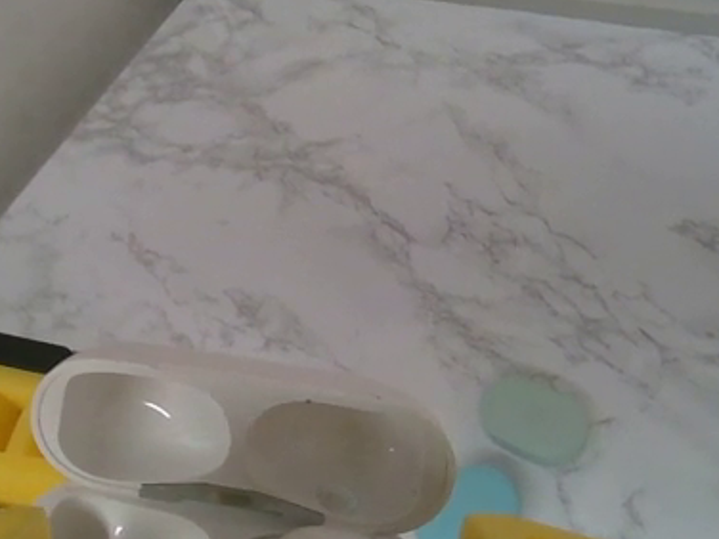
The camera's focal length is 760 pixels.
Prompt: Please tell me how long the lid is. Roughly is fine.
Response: 6 cm

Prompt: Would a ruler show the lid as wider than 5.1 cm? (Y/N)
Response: N

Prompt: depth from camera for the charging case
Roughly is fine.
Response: 11 cm

